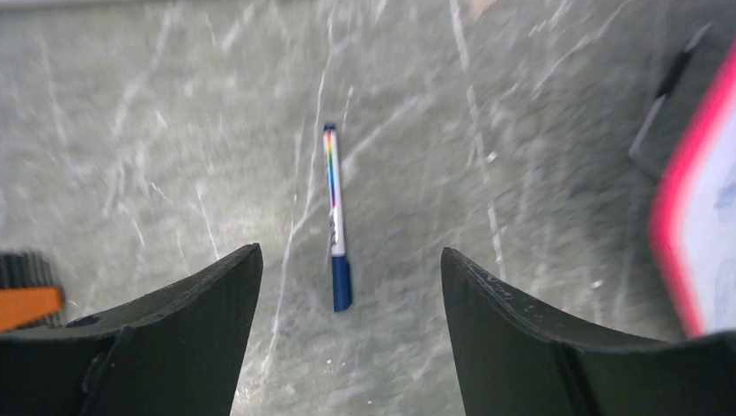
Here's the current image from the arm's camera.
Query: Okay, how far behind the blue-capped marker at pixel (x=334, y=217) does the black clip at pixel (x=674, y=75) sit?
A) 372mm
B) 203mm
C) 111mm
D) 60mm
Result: D
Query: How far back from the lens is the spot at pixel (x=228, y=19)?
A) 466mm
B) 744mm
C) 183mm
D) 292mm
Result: D
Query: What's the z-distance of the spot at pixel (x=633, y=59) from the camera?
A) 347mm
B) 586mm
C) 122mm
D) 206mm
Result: A
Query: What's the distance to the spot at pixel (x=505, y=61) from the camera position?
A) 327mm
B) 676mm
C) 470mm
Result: A
